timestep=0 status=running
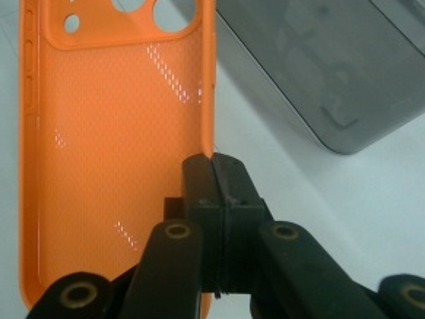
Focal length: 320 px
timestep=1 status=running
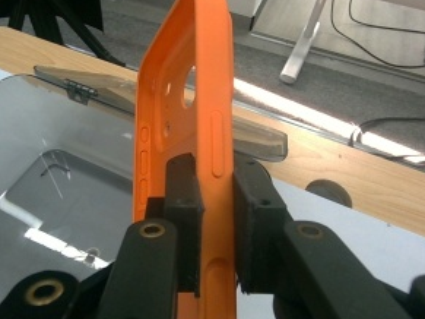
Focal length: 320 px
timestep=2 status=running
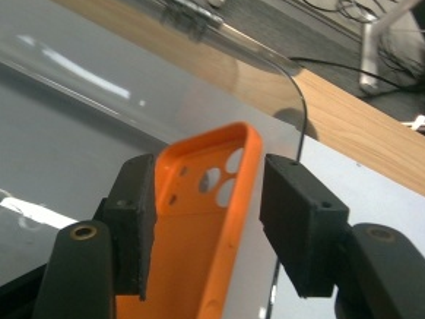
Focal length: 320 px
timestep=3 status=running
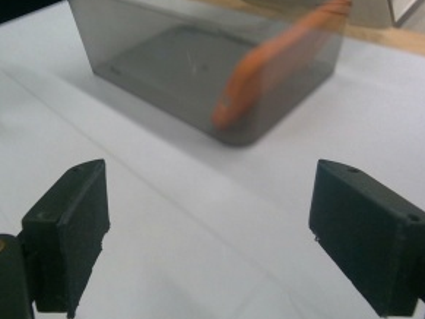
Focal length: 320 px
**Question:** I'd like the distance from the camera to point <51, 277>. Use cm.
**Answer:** 6.7

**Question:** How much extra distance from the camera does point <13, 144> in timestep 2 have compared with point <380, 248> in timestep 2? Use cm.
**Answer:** 10.7

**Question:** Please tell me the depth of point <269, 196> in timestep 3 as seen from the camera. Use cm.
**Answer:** 22.6

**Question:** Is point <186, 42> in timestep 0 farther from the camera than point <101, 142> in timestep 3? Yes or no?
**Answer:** no

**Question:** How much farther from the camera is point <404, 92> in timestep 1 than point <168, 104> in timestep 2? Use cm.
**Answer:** 125.7

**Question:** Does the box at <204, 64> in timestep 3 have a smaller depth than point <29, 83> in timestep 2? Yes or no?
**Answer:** no

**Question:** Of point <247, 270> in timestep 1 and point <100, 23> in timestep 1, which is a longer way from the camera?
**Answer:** point <100, 23> in timestep 1

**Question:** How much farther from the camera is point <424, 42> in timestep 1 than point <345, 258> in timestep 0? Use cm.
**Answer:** 152.5

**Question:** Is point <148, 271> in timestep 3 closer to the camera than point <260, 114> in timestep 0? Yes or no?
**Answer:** yes

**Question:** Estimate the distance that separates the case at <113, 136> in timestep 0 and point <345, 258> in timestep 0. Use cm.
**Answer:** 17.0

